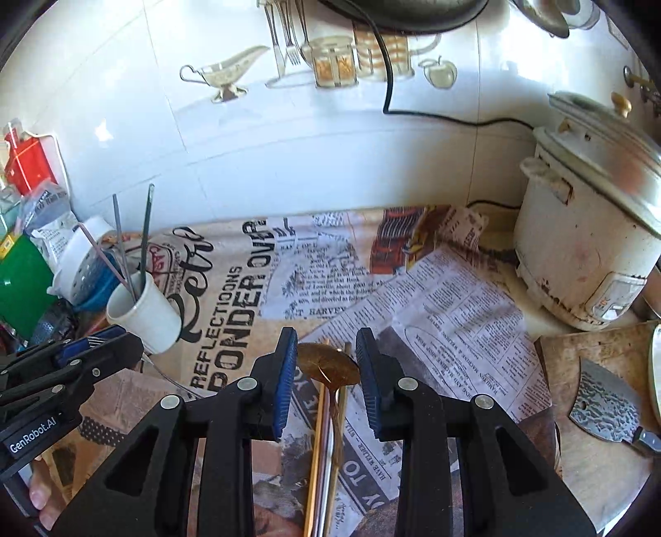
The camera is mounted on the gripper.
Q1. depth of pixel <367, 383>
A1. 8.7 cm.

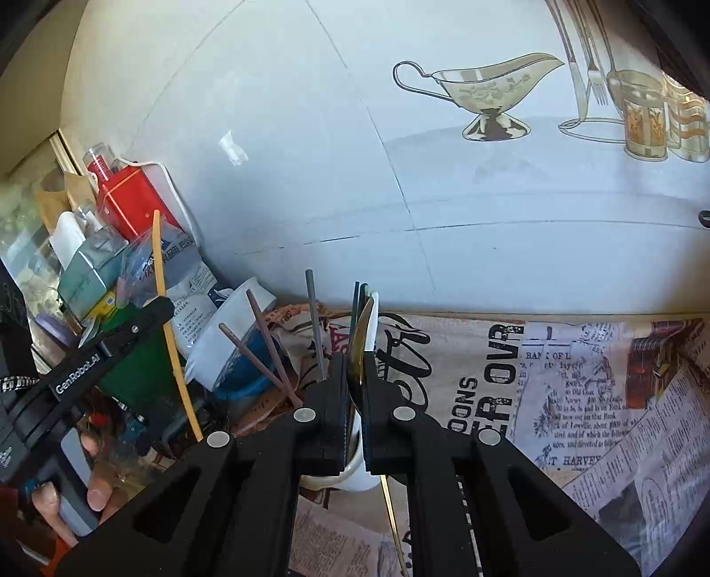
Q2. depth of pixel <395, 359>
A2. 40.6 cm.

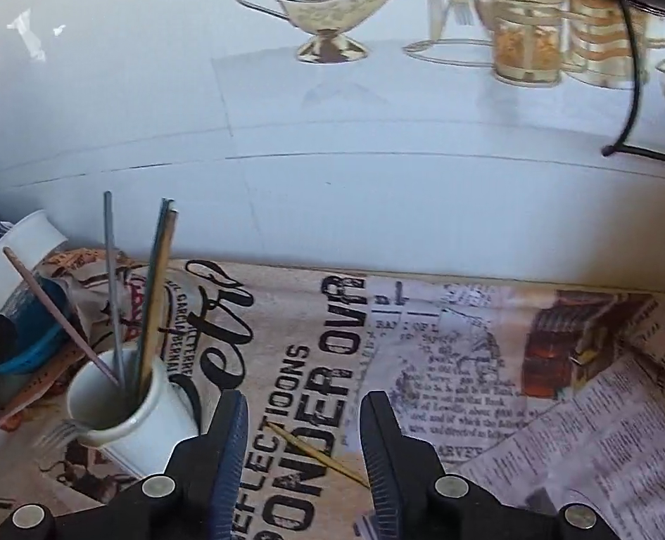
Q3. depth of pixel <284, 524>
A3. 28.9 cm.

